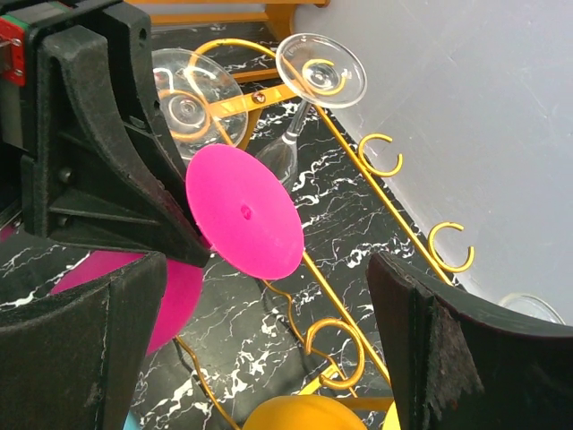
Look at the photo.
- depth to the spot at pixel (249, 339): 48.9 centimetres.
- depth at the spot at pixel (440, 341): 8.6 centimetres.
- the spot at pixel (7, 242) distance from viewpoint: 43.0 centimetres.
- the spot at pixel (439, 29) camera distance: 56.4 centimetres.
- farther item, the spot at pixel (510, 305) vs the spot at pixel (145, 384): The spot at pixel (145, 384).
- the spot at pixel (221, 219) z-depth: 17.2 centimetres.
